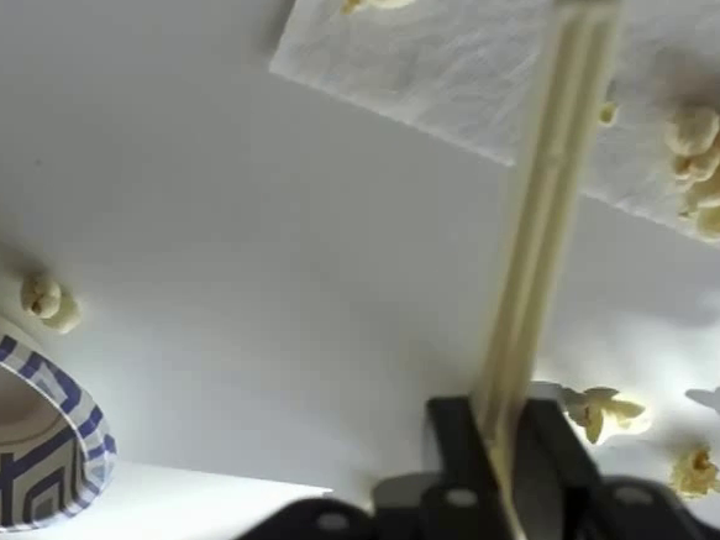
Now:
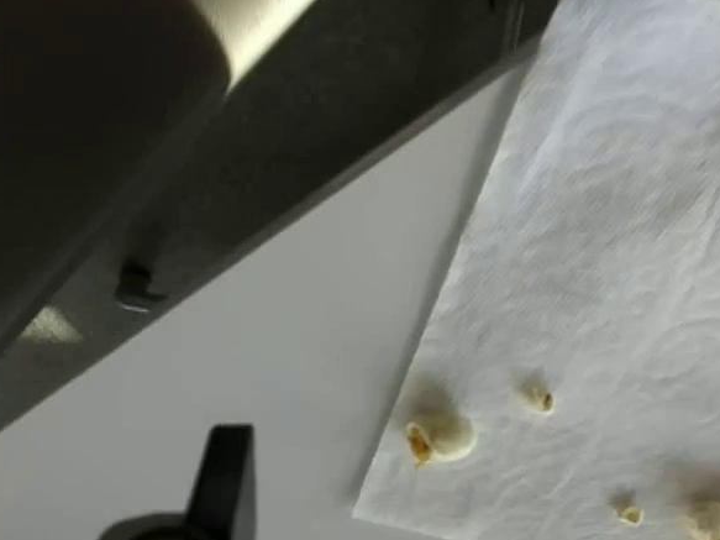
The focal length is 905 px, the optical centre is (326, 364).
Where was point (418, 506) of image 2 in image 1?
[349, 68]
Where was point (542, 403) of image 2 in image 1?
out of view
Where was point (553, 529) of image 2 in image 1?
[509, 119]
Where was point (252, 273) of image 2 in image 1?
out of view
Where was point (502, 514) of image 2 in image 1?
[449, 92]
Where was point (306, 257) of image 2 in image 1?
out of view
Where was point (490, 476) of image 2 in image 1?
[441, 40]
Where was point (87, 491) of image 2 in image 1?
out of view
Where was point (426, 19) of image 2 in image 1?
out of view
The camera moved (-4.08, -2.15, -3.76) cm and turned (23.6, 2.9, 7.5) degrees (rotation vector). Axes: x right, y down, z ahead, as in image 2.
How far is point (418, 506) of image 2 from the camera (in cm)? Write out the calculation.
Match in image 1: (349, 68)
Lens distortion: small
With the camera's turn undone = (349, 68) rotated by (-23.6, -2.9, -7.5) degrees = (290, 452)
Disparity in x = 290 - 418 = -128 px
Pixels from centre = 290 - 326 = -36 px
Depth = (focal length * move right - pixels from centre * move ahead) / disparity = (905 * (-4.08) - (-36) * (-3.76)) / (-128) = (-3692.4 - 135.36) / (-128) = -3827.76 / (-128) = 29.9 cm
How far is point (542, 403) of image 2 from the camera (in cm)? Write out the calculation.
Match in image 1: out of view, so can't triangulate
Depth ~ 28.6 cm
